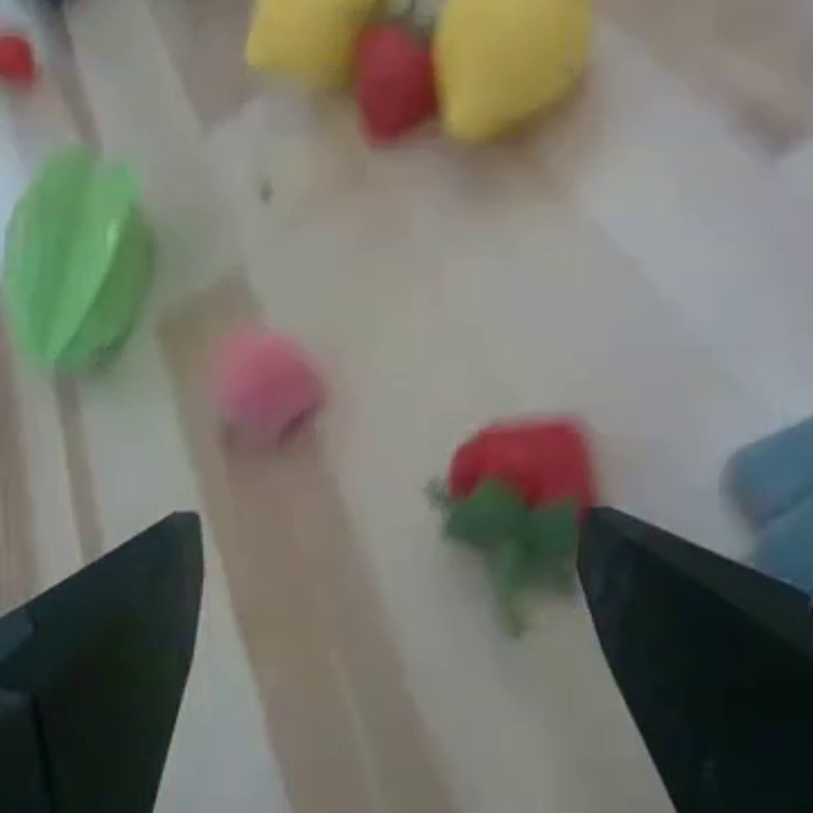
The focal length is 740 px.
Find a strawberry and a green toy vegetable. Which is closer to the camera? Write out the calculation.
Strawberry: at (513, 495), depth ≈ 14.8 cm
Green toy vegetable: at (77, 238), depth ≈ 24.1 cm
Comparison: 14.8 < 24.1
Closer: strawberry
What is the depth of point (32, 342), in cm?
24.0
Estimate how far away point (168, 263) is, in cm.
26.7
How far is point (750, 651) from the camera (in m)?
0.07
